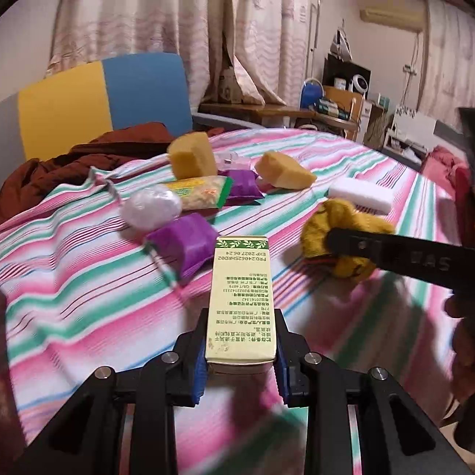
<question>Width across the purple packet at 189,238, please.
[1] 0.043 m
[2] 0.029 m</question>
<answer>1</answer>
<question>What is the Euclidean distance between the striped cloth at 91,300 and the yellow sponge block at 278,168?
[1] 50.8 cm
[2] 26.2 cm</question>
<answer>2</answer>
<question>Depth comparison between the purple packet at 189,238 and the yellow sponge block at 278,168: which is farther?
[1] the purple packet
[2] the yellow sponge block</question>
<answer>2</answer>
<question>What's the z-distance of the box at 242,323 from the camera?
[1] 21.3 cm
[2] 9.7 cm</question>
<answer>2</answer>
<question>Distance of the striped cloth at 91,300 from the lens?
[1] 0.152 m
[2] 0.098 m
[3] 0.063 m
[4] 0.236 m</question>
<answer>1</answer>
